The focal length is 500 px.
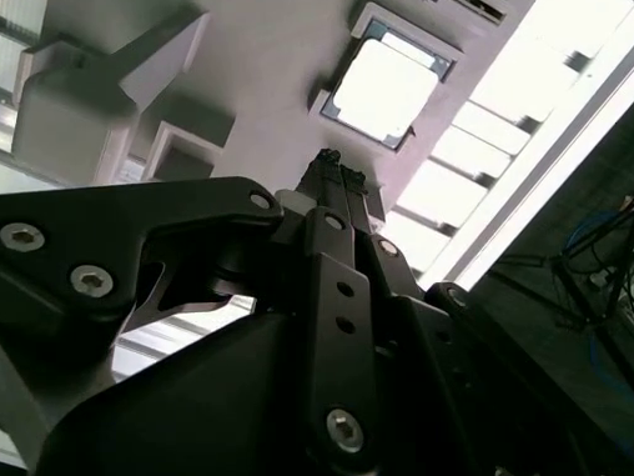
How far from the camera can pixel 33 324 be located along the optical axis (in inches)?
2.63

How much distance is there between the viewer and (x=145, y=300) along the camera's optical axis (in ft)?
0.31

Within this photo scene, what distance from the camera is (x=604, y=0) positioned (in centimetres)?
24.7

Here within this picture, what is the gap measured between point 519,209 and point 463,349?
0.24m

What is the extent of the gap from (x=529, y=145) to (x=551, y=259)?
1.03 metres

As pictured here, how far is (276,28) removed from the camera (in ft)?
0.81

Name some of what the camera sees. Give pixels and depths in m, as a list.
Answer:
- cpu [383, 86]: 0.249 m

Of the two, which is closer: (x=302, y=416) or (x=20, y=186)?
(x=302, y=416)

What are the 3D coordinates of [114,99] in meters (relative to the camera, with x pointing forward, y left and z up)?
(0.135, 0.057, 0.039)

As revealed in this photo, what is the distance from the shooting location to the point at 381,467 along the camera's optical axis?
63 mm

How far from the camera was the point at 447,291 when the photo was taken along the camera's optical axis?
121mm

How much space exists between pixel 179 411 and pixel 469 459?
39mm

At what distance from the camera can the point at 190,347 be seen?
75 millimetres

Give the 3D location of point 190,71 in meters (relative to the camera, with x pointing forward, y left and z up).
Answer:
(0.259, 0.068, 0.089)

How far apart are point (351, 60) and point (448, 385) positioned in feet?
0.65

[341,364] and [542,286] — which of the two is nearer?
[341,364]

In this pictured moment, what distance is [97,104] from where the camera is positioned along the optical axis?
130 mm
